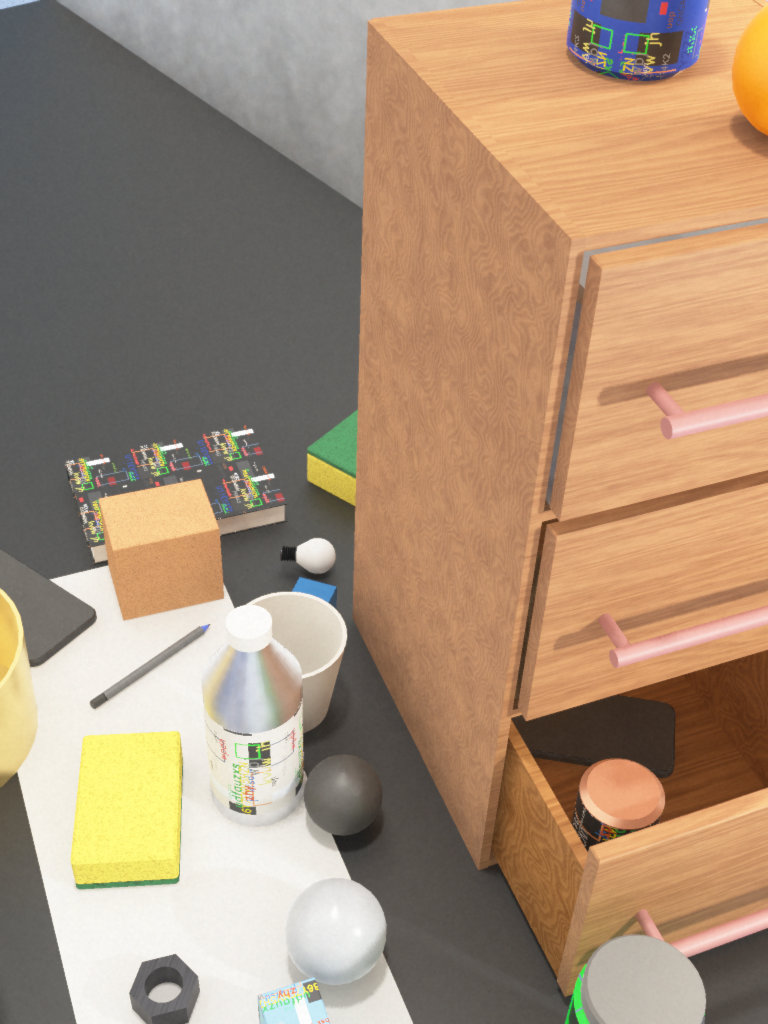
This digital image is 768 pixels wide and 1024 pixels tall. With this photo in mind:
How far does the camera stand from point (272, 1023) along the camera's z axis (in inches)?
31.08

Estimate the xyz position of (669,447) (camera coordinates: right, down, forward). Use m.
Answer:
(0.150, -0.034, 0.687)

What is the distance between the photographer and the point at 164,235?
5.104ft

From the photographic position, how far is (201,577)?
109.0cm

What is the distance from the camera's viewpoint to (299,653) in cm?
104.0

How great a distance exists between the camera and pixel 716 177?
2.085ft

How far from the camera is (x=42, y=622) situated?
3.538 ft

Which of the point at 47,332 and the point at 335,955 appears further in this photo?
the point at 47,332

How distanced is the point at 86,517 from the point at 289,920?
454 mm

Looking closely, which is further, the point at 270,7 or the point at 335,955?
the point at 270,7

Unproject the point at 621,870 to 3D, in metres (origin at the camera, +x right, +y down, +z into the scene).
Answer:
(0.139, 0.209, 0.762)

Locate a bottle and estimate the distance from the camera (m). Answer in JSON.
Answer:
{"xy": [253, 722], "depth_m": 0.868}

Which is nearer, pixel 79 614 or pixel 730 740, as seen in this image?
pixel 730 740

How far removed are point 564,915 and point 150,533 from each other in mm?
448

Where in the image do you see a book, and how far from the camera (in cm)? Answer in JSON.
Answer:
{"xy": [202, 456], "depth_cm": 122.2}

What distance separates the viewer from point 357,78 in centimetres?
152.3

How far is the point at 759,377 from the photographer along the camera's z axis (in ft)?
2.221

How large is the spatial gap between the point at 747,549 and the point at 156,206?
1047 millimetres

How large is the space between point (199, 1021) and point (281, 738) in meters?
0.187
